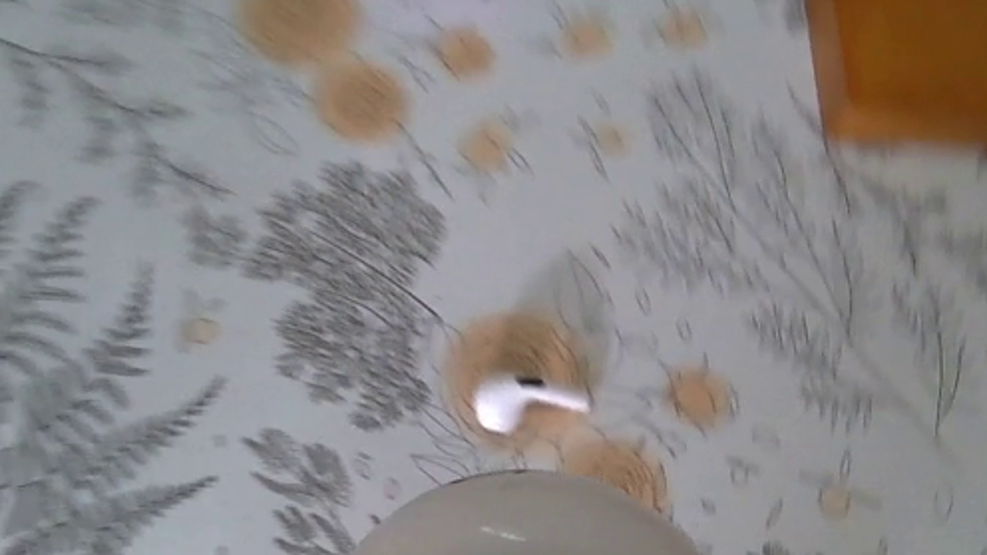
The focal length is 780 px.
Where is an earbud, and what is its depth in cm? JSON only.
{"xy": [500, 400], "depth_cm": 21.3}
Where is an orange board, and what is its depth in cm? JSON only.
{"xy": [974, 22], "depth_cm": 26.4}
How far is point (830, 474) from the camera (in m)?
0.226
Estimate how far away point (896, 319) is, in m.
0.244
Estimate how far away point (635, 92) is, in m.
0.262
